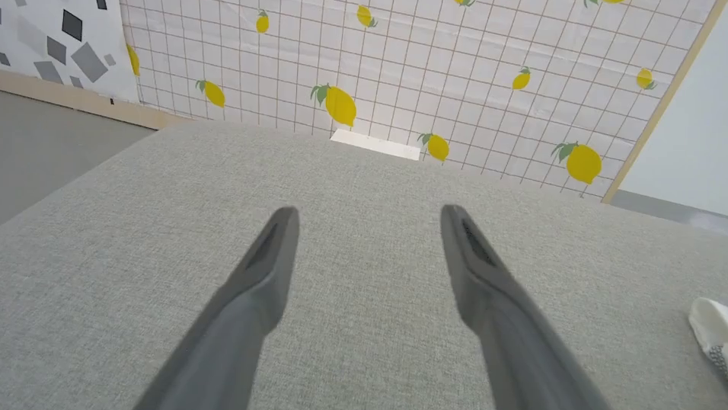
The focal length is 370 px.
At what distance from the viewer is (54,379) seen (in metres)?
0.174

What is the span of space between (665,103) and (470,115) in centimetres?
39.6

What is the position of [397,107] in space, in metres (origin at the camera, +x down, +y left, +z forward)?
(-0.236, -0.079, 0.897)

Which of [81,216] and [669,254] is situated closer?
[81,216]

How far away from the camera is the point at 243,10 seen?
0.834 meters

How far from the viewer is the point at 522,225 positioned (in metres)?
0.337

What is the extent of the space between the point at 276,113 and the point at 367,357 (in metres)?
0.858

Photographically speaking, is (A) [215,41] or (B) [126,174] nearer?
(B) [126,174]

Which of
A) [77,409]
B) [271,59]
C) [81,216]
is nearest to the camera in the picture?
[77,409]

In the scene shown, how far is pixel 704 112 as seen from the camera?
92.8 cm

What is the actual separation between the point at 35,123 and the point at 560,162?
4.725 ft

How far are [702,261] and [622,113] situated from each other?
1.910ft

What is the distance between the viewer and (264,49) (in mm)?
877

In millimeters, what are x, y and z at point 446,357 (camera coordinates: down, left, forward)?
(86, -46, 215)

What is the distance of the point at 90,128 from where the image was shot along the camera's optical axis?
1.055m

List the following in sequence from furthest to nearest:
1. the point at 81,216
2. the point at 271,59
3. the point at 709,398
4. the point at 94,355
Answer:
the point at 271,59
the point at 81,216
the point at 709,398
the point at 94,355

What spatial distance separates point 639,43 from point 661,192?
0.535 metres

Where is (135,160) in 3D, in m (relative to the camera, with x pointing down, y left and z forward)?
(-0.042, 0.216, 0.344)

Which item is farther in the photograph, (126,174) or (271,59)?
(271,59)

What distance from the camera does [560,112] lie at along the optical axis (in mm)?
828

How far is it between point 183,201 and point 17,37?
3.869ft

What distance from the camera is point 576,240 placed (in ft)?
1.094

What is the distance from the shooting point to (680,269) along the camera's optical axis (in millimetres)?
322
